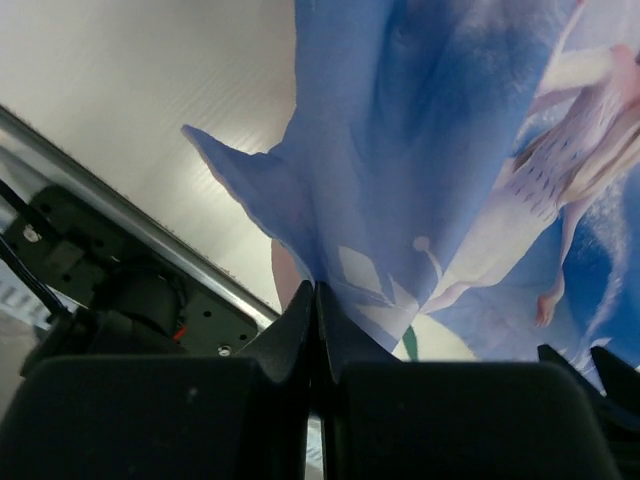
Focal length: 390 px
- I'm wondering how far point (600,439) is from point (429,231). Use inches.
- 5.7 inches
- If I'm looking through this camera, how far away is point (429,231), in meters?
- 0.172 meters
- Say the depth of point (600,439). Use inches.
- 1.2 inches
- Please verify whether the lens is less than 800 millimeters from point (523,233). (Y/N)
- Y
